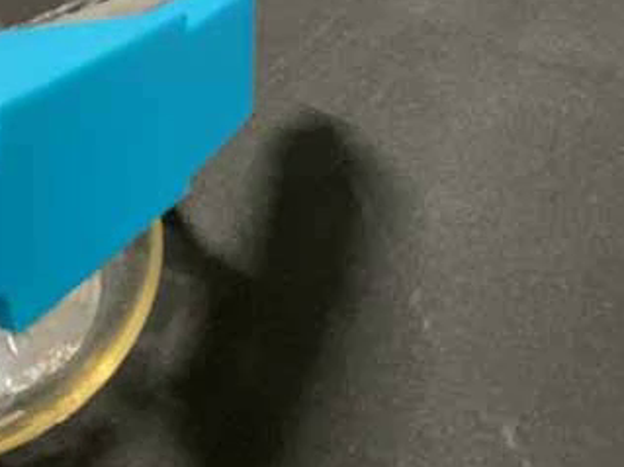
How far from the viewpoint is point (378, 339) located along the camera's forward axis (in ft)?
0.567

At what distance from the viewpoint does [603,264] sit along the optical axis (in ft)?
0.584

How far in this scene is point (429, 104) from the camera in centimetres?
21.2

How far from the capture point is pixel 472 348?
0.556 feet

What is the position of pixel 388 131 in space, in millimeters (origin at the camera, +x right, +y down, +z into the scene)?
(18, -25, 207)

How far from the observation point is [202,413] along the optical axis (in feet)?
0.546

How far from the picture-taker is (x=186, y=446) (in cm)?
16.2

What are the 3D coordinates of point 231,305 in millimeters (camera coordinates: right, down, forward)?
(-17, 15, 181)

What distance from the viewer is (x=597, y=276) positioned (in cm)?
17.7

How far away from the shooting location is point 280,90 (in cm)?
22.1

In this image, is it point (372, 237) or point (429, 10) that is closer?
point (372, 237)

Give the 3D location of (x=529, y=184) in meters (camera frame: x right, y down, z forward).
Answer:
(0.047, -0.011, 0.193)

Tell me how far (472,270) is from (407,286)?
0.014 meters

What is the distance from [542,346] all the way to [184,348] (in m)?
0.069

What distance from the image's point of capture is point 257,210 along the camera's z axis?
0.197 m

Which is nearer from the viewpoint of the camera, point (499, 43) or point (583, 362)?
point (583, 362)

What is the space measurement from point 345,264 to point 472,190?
3.4 centimetres

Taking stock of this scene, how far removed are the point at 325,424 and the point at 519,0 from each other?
0.430ft
